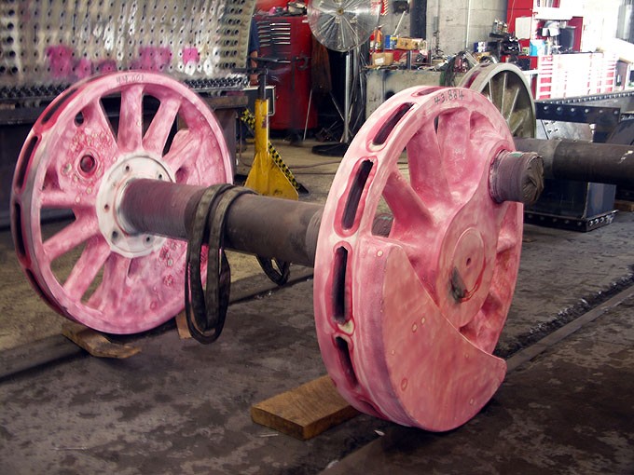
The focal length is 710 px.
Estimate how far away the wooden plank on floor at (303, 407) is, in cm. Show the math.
Opposite edges: (253, 421), (335, 387)
Actual size ≈ 26.9 cm
Apparent size = √((335 − 253)² + (421 − 387)²) = 89 px
Depth = focal length × actual size / apparent size = 710 × 26.9 / 89 = 214.6 cm
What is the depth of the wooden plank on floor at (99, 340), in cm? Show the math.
Opposite edges: (62, 325), (137, 353)
Actual size ≈ 30.4 cm
Apparent size = √((137 − 62)² + (353 − 325)²) = 80 px
Depth = focal length × actual size / apparent size = 710 × 30.4 / 80 = 269.8 cm
